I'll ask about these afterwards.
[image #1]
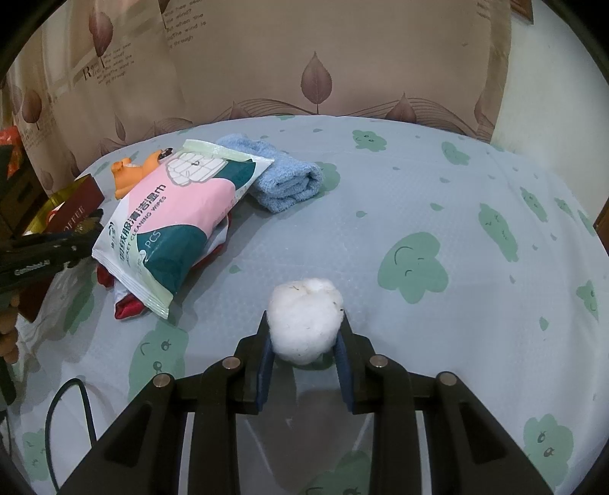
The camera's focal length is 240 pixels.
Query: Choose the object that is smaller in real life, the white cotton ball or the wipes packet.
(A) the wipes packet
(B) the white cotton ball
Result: B
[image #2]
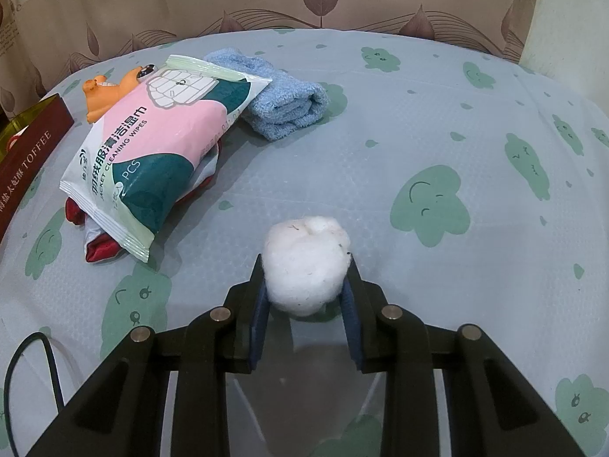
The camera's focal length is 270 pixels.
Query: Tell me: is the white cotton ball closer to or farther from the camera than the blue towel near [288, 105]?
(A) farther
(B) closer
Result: B
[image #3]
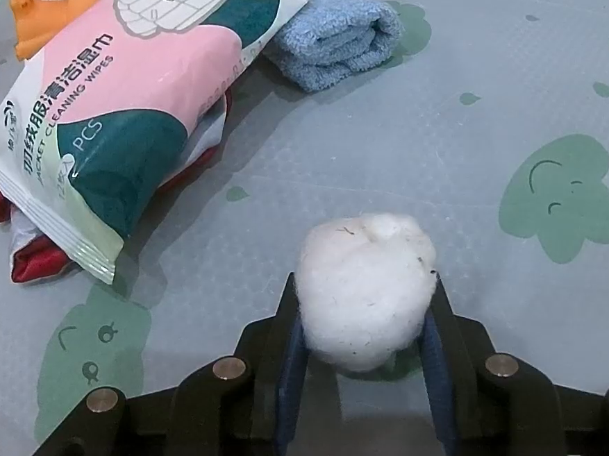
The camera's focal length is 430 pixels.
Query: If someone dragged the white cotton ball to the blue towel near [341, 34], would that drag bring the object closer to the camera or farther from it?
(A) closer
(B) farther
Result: B
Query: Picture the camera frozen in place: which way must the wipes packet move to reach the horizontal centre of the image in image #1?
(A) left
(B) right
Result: B
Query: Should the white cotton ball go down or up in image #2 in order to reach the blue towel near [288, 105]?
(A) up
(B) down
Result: A
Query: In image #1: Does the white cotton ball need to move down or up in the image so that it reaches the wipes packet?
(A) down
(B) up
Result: B
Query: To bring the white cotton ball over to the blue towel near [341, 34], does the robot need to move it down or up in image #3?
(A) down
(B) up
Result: B
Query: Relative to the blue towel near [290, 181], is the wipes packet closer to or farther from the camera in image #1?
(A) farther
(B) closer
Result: B
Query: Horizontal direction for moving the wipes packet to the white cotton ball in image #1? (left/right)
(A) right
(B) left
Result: A
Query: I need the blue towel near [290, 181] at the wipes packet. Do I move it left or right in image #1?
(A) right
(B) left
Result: B
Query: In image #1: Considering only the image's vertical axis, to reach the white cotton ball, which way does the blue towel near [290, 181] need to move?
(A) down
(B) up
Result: A
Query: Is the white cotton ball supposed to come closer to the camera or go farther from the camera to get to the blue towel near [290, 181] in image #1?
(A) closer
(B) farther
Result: B
